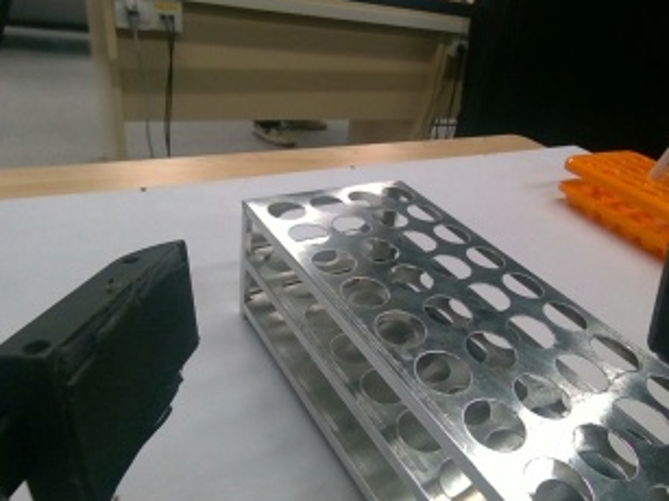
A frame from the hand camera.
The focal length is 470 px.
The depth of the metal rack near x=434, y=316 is 17.7cm.
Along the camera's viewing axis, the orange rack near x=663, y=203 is 39.0cm out.
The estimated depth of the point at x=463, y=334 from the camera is 17.0cm.
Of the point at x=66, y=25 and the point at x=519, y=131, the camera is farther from the point at x=66, y=25.
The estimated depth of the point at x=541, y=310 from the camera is 19.1cm.
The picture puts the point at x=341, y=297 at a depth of 18.1cm.
